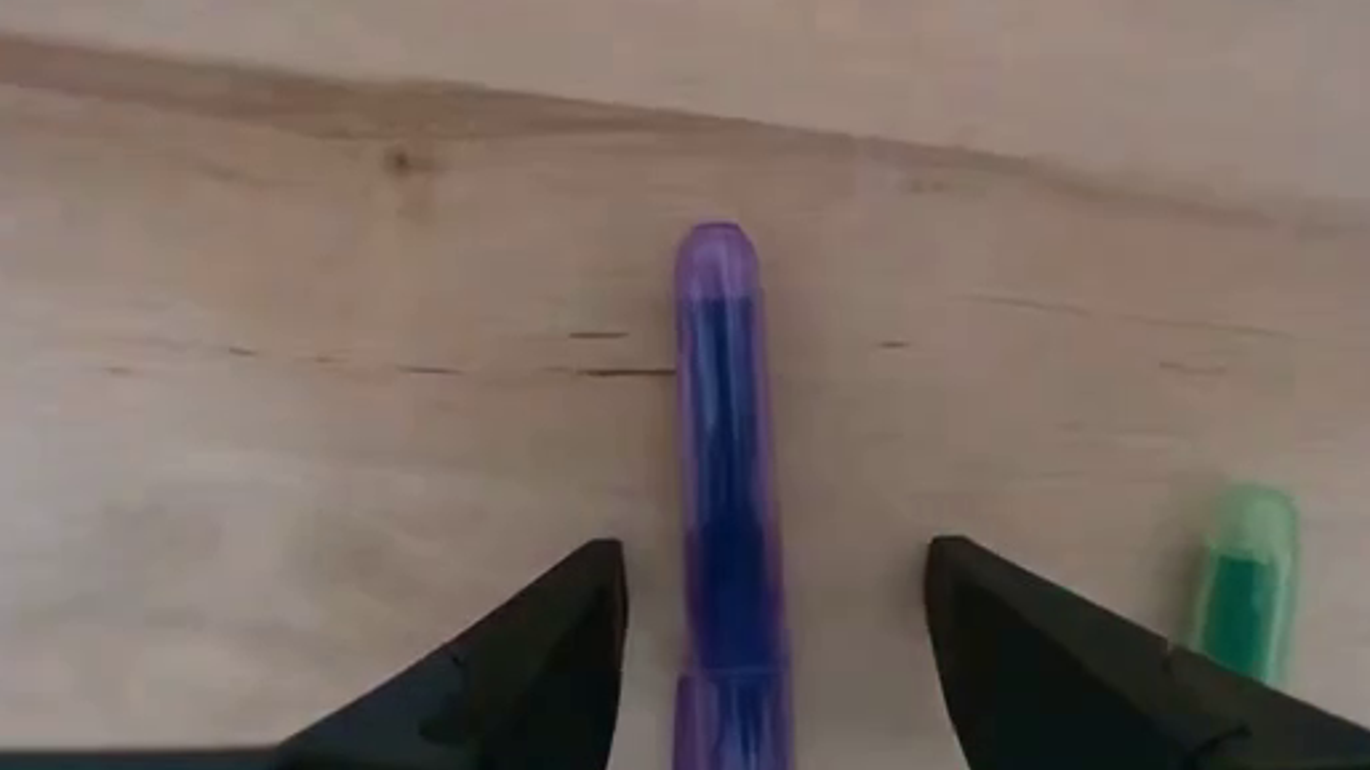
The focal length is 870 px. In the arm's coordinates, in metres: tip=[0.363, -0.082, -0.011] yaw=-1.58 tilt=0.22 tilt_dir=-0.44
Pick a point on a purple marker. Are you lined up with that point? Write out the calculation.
Purple marker: at (731, 696)
Where the gripper would land: (784, 584)
Gap right in the image ~ -0.007 m
Gap up in the image ~ -0.013 m
Image right, in the arm's axes = (cos(yaw), sin(yaw)) = (cos(-1.58), sin(-1.58)) = (-0.009, -1.000)
Image up, in the arm's axes = (-sin(yaw), cos(yaw)) = (1.000, -0.009)
Move = gap right * image right + gap up * image up = -0.007 * (-0.009, -1.000) + (-0.013) * (1.000, -0.009) = (-0.013, 0.007) m
New position = tip + move = (0.363, -0.082) + (-0.013, 0.007) = (0.350, -0.075) m
Length of the move = sqrt((-0.013)**2 + 0.007**2) = 0.015 m
Lined up (within 0.02 m)? 0.015 < 0.02, so yes
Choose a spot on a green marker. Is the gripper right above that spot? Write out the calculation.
Green marker: at (1246, 600)
Where the gripper would land: (784, 584)
Gap right in the image ~ 0.059 m
Gap up in the image ~ -0.002 m
Image right, in the arm's axes = (cos(yaw), sin(yaw)) = (cos(-1.58), sin(-1.58)) = (-0.009, -1.000)
Image up, in the arm's axes = (-sin(yaw), cos(yaw)) = (1.000, -0.009)
Move = gap right * image right + gap up * image up = 0.059 * (-0.009, -1.000) + (-0.002) * (1.000, -0.009) = (-0.003, -0.059) m
New position = tip + move = (0.363, -0.082) + (-0.003, -0.059) = (0.360, -0.141) m
Length of the move = sqrt((-0.003)**2 + (-0.059)**2) = 0.059 m
Lined up (within 0.02 m)? 0.059 >= 0.02, so no
